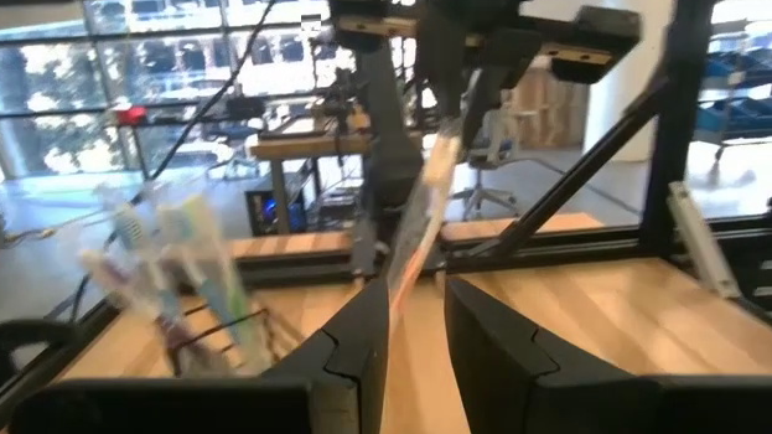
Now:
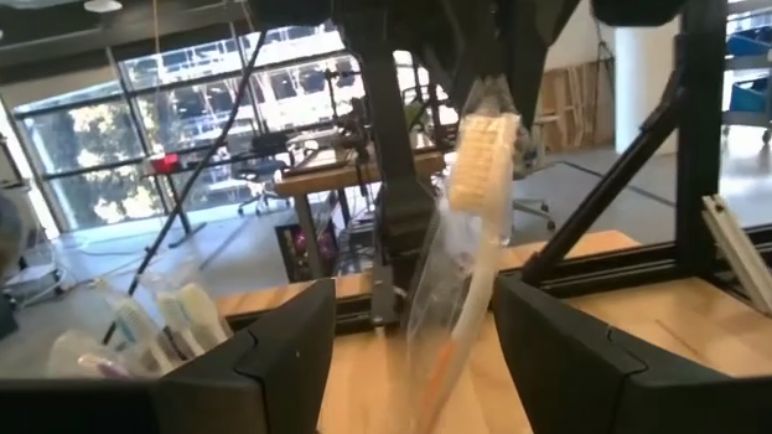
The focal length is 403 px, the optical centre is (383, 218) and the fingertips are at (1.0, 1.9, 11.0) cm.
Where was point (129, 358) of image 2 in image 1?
[128, 266]
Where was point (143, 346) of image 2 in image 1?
[140, 258]
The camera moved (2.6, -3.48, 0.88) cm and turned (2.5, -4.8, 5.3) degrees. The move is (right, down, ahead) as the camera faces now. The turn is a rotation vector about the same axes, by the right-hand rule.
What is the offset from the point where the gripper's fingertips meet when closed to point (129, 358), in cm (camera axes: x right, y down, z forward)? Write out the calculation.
In image 1: (128, 266)
Lens distortion: small
Corrected for the turn = (128, 266) rotated by (-2.5, 4.8, -5.3) degrees = (177, 302)
Shift in y = 302 - 358 = -56 px
Pixels from centre = 302 - 218 = 84 px
Depth = (focal length * move down - pixels from centre * move ahead) / shift = (403 * (-3.48) - 84 * 0.88) / (-56) = (-1402.44 - 73.92) / (-56) = -1476.36 / (-56) = 26.4 cm
Right of the camera: about -16.8 cm
Down from the camera: about 9.4 cm
Offset = (right, down, depth) - fingertips = (-16.8, 9.4, 26.4) - (1.0, 1.9, 11.0) = (-17.8, 7.5, 15.4) cm
If I closed now, would that point be between the fingertips? no
